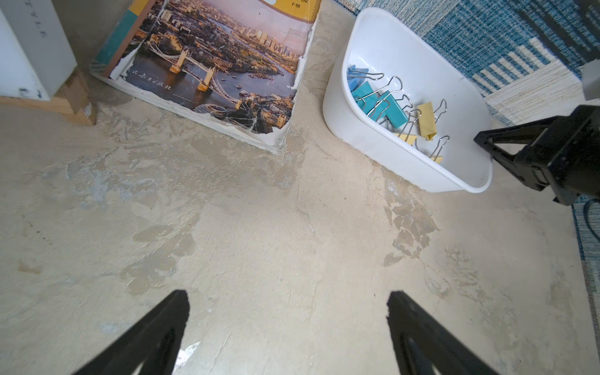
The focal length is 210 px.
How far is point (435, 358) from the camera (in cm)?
6.7
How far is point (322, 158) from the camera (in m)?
0.257
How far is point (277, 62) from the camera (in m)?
0.239
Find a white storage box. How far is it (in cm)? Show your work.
Location: (386, 48)
Opposite edges: (382, 165), (447, 62)
Apparent span = √((447 - 382)² + (165 - 62)²) = 122 px
Physical span ≈ 16.3 cm
Distance from the camera = focal length × physical span / apparent span = 210 × 16.3 / 122 = 28.1 cm
